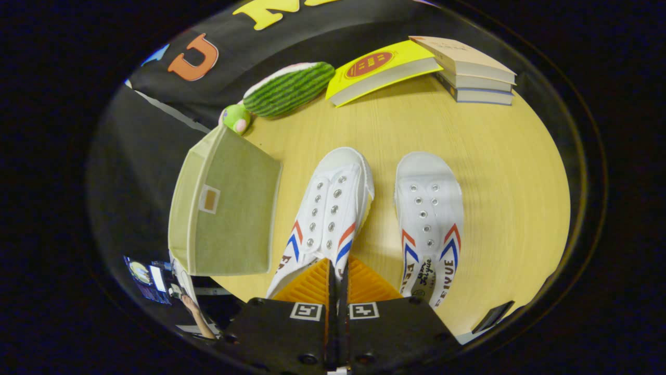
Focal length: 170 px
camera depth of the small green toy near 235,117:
0.45 m
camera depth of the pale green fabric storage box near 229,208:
0.22 m
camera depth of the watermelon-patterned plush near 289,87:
0.33 m
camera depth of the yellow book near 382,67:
0.24 m
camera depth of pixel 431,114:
0.26 m
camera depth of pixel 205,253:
0.16 m
